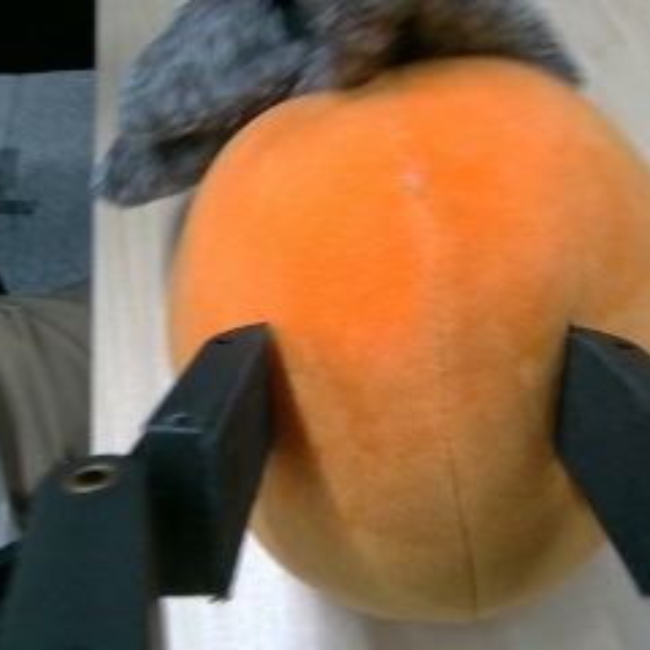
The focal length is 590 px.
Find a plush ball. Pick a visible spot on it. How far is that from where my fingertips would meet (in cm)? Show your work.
Where the fingertips would meet: at (403, 359), depth ~ 11.2 cm
Plush ball: at (431, 220), depth ~ 9.1 cm
Ahead = object depth - fingertip depth = 9.1 - 11.2 = -2.1 cm
Right of the fingertips ~ 0.3 cm
Down from the fingertips ~ -2.3 cm
Total distance = sqrt(ahead**2 + right**2 + down**2) = sqrt((-2.1)**2 + 0.3**2 + (-2.3)**2) = 3.1 cm
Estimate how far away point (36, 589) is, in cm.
4.9
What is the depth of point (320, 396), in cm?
9.1
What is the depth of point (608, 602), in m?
0.149
